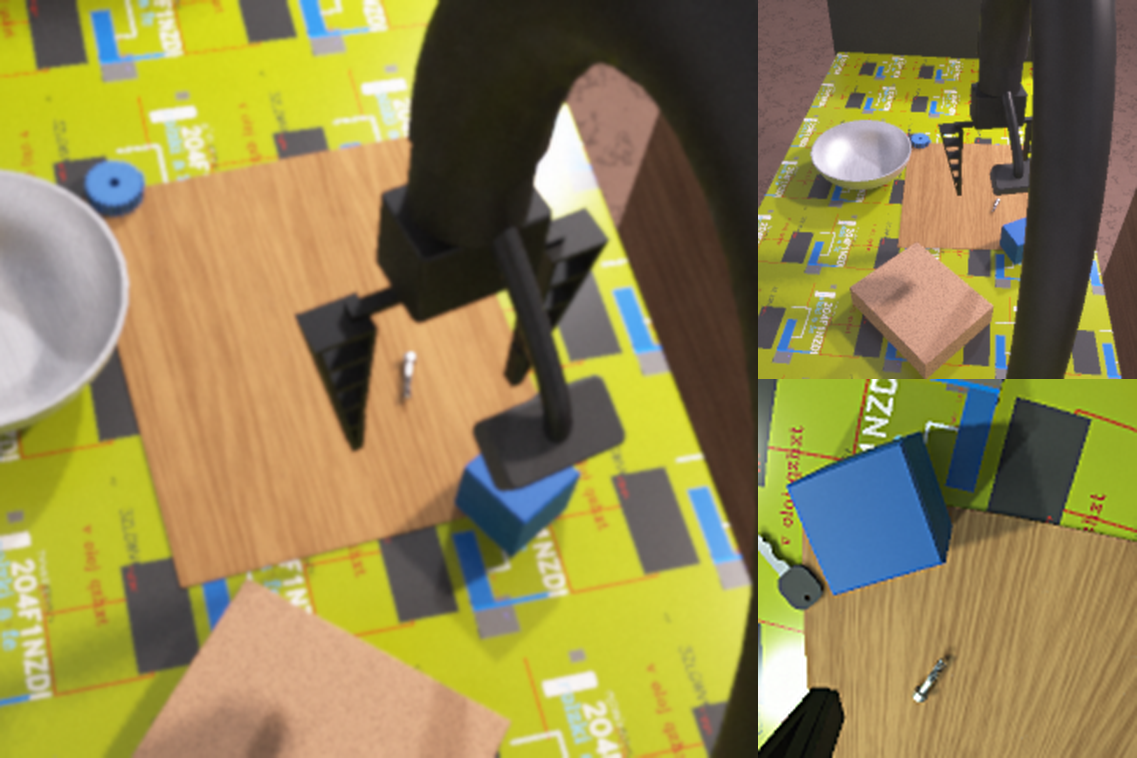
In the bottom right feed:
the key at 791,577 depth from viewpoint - 22.3 centimetres.
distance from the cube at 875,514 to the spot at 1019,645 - 12.0 centimetres.
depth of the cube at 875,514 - 15.7 centimetres.
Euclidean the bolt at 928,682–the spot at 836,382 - 17.1 centimetres.
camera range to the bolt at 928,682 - 23.9 centimetres.
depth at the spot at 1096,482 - 19.6 centimetres.
